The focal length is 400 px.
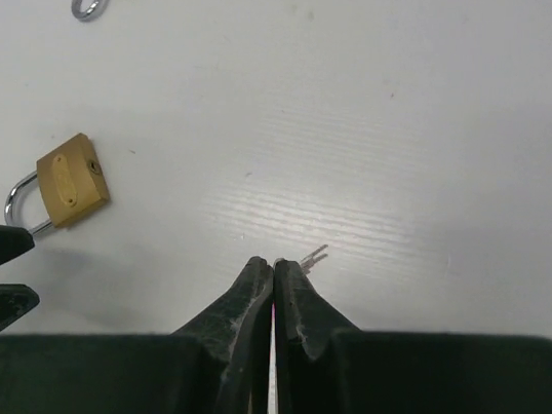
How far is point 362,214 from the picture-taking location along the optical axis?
27.0 centimetres

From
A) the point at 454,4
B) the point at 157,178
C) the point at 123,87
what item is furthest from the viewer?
the point at 123,87

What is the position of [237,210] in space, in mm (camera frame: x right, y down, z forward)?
(-28, 2, 298)

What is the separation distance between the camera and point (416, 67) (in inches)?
11.03

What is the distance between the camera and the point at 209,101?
0.325 metres

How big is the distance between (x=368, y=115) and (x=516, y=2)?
12.2 cm

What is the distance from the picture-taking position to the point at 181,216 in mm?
311

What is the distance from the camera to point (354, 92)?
0.290 metres

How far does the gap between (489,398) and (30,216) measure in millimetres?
401

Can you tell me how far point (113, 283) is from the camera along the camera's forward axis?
31.7 centimetres

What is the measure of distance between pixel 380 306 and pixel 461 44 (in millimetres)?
185

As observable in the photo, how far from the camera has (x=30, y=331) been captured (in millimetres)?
332

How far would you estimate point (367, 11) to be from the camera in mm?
300

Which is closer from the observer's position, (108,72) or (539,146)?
(539,146)

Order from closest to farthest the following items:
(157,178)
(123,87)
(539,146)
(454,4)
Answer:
(539,146)
(454,4)
(157,178)
(123,87)

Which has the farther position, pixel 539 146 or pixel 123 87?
pixel 123 87

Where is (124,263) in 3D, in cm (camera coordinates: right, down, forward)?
(-11.9, 4.5, 31.7)

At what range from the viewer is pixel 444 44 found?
278 millimetres

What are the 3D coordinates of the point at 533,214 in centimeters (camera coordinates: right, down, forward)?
(15.5, 0.4, 24.0)

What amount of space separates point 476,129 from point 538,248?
8.2cm

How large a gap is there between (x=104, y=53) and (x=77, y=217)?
0.153 meters

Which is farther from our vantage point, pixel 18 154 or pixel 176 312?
pixel 18 154
